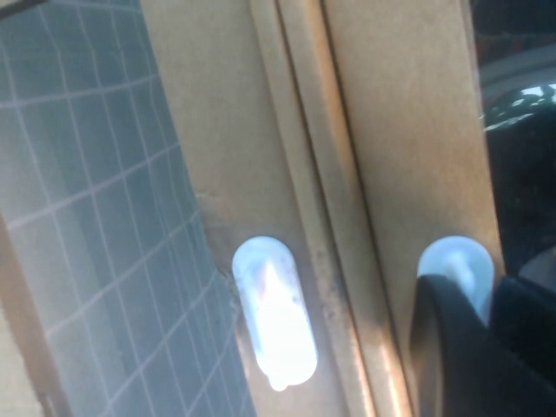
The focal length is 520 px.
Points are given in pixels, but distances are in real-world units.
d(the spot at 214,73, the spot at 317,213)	40mm
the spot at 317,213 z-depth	121mm
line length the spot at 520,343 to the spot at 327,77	66mm
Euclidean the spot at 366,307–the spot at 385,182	30mm
